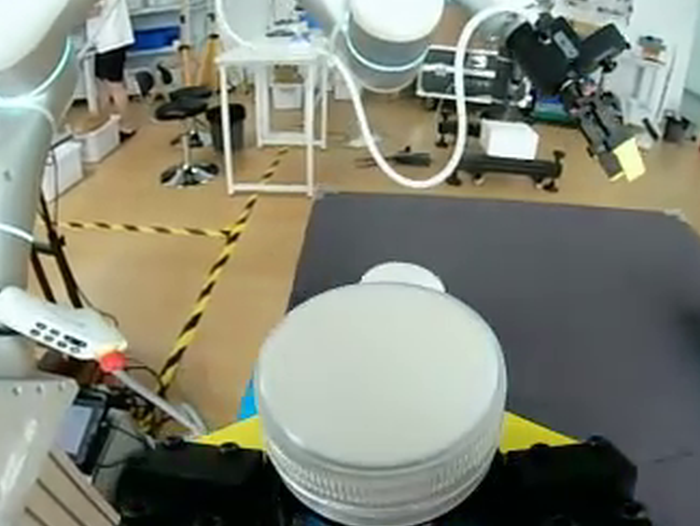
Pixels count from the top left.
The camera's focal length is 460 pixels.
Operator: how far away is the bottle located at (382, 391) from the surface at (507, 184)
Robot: Approximately 270.8 centimetres
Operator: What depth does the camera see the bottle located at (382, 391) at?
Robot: Approximately 7.2 centimetres
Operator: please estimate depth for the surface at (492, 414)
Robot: Approximately 7.0 centimetres
